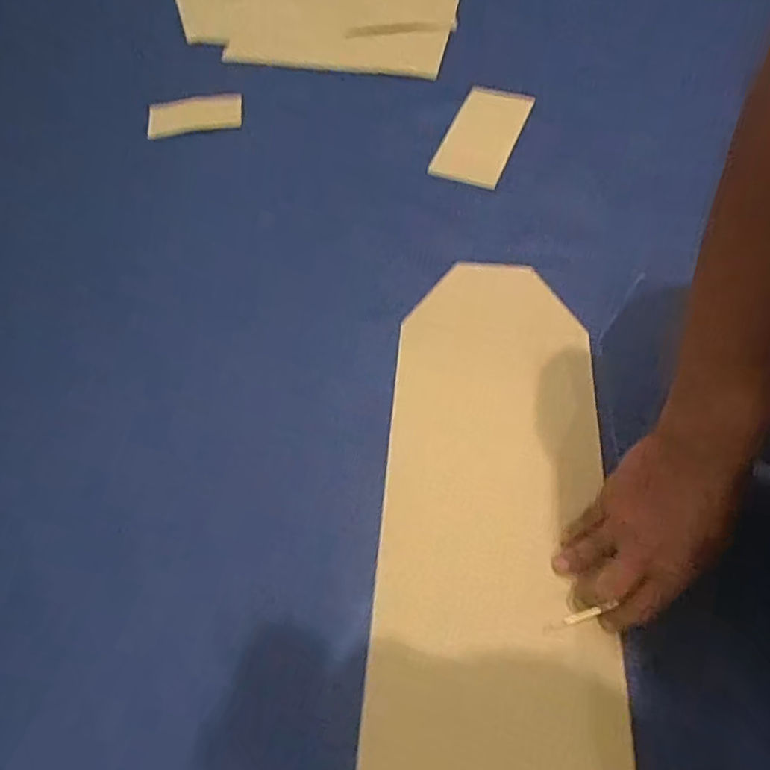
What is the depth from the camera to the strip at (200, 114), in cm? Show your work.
Edges: (148, 121), (242, 109)
Real size across the line of sight ≈ 12.1 cm
Size in pixels = √((242 - 148)² + (121 - 109)²) = 95 px
Focal length ≈ 580 px
Distance from the camera = focal length · real size / size in pixels = 580 · 12.1 / 95 = 73.9 cm
